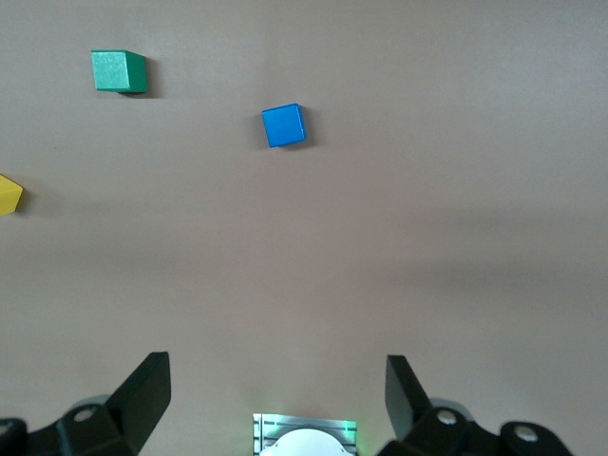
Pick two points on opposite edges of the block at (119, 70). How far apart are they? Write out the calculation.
Actual span ~ 5.2 cm
Opposite edges: (119, 49), (119, 91)
Span in the image = 91 - 49 = 42 px
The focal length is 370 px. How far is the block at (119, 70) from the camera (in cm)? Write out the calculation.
Distance from the camera = focal length * actual span / span in the image = 370 * 5.2 / 42 = 45.8 cm
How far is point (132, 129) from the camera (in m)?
0.552
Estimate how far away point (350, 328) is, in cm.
62.6
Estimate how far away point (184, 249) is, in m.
0.603
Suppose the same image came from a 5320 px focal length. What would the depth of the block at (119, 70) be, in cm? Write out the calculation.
Distance from the camera = focal length * actual span / span in the image = 5320 * 5.2 / 42 = 658.7 cm
